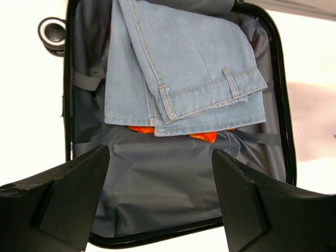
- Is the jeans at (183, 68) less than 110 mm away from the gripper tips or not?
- no
